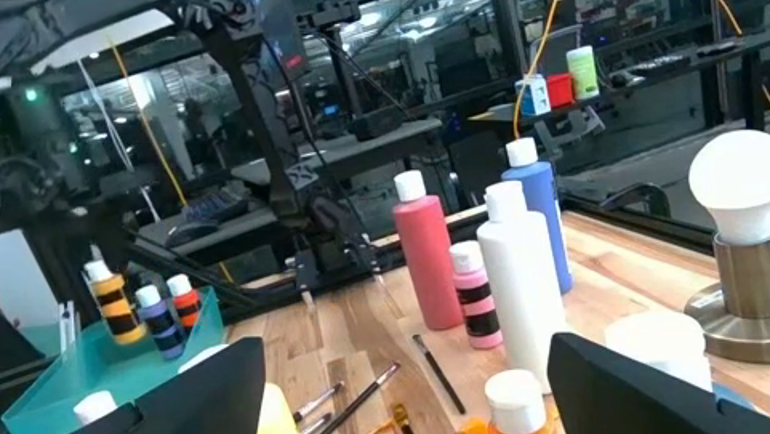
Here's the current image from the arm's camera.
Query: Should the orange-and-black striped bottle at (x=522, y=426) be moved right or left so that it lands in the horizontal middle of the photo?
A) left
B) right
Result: A
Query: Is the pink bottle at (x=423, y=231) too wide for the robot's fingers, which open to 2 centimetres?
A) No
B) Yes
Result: B
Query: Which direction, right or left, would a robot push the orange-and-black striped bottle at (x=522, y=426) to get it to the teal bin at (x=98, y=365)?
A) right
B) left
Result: B
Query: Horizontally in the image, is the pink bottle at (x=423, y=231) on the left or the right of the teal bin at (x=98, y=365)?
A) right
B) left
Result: A
